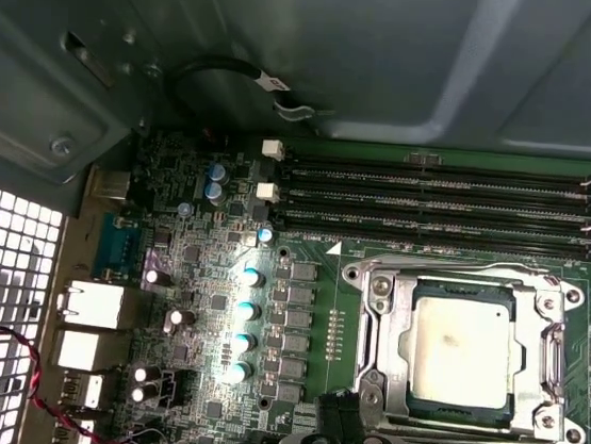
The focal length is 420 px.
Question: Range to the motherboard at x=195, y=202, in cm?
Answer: Around 20.4 cm

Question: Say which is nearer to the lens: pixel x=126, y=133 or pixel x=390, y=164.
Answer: Pixel x=126, y=133

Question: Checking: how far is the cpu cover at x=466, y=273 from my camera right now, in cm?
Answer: Around 18.1 cm

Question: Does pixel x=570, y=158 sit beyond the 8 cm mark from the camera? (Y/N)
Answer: Y

